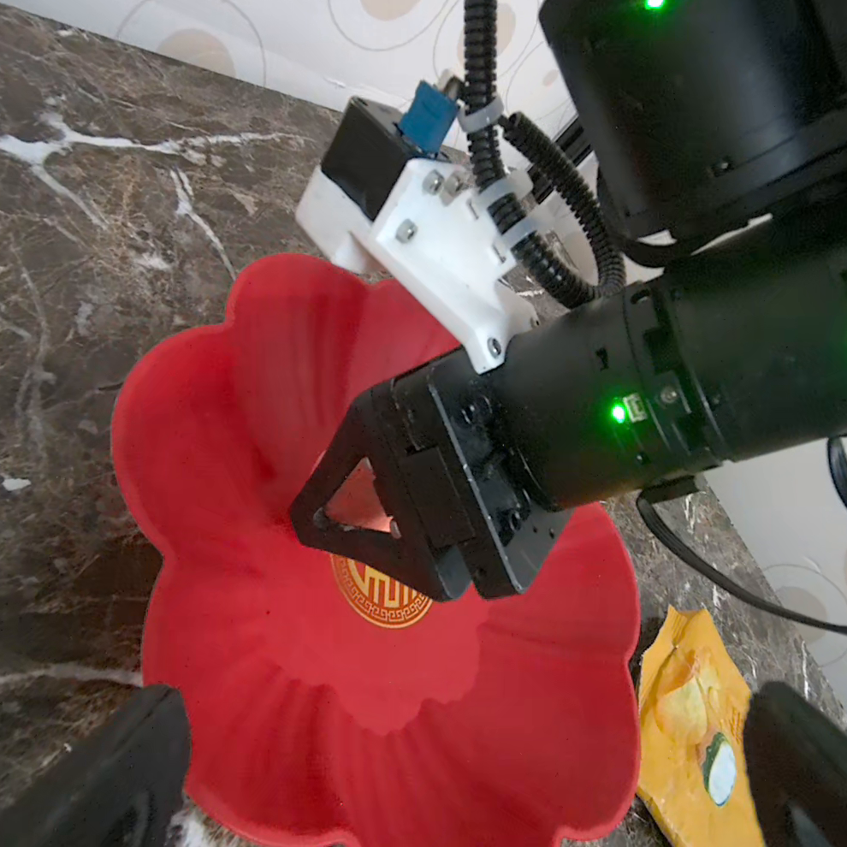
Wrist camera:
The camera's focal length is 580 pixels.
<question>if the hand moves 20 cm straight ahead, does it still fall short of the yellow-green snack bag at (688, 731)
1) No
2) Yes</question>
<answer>1</answer>
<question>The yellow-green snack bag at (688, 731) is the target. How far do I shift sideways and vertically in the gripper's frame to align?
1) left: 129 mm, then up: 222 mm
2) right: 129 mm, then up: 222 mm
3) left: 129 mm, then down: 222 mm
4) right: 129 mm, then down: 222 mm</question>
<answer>4</answer>
